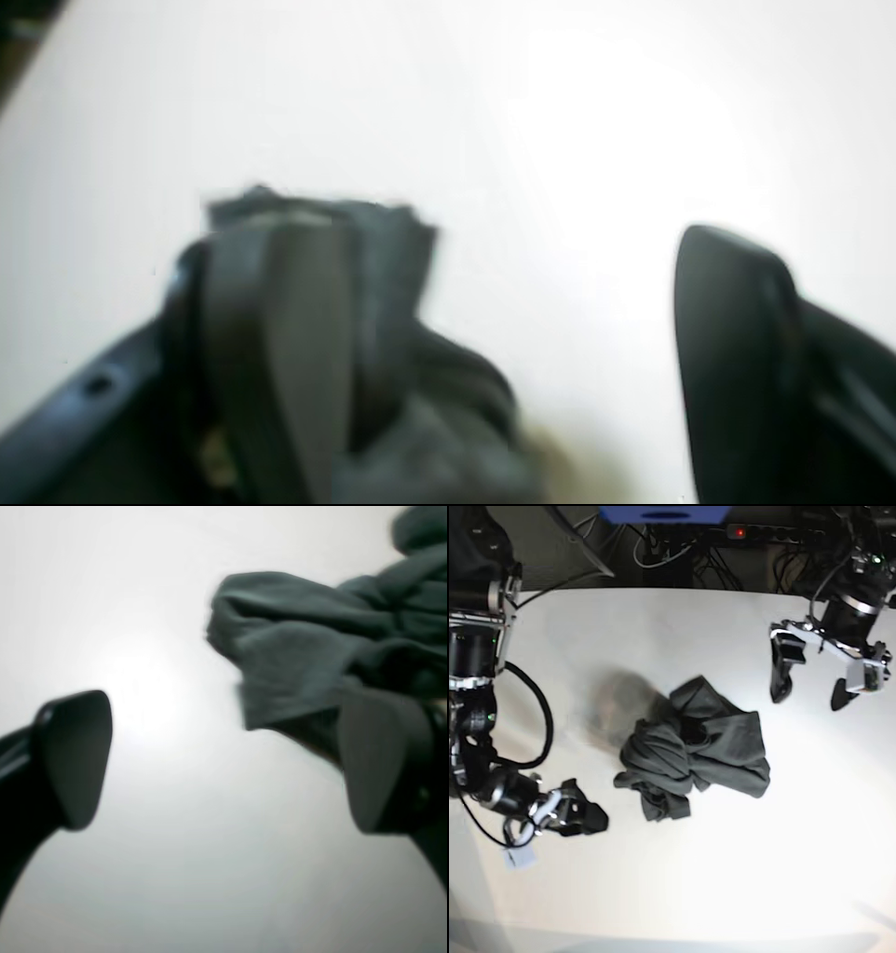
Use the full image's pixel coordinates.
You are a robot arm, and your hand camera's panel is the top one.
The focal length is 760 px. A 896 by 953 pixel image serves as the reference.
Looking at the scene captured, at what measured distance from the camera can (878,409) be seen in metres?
0.07

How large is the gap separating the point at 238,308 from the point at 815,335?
64 mm

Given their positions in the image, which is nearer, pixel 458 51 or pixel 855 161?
pixel 855 161

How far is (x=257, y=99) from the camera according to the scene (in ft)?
1.39

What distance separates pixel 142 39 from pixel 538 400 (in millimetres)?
412

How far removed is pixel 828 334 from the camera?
0.08 m

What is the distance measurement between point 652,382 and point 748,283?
0.15 m

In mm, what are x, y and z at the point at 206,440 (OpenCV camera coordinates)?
(-27, 22, 87)

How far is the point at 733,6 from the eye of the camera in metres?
0.28

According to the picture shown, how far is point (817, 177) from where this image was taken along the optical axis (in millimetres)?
227

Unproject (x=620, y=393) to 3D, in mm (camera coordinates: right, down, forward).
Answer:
(55, 45, 231)

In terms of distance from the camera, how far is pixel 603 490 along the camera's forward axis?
0.22 meters

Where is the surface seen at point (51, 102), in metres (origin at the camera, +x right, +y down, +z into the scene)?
(-0.284, -0.105, 0.583)

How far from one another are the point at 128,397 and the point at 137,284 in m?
0.36

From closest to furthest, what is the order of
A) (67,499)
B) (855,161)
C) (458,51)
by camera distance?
1. (67,499)
2. (855,161)
3. (458,51)

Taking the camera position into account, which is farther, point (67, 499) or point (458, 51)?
point (458, 51)

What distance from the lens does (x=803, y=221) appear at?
22.3cm

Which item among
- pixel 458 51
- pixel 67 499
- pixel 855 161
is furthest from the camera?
pixel 458 51

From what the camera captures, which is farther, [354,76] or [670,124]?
[354,76]

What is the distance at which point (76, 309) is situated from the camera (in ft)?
1.44

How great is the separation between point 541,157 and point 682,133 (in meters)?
0.06

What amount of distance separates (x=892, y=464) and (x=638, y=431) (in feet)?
0.53

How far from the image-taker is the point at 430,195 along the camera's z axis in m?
0.32
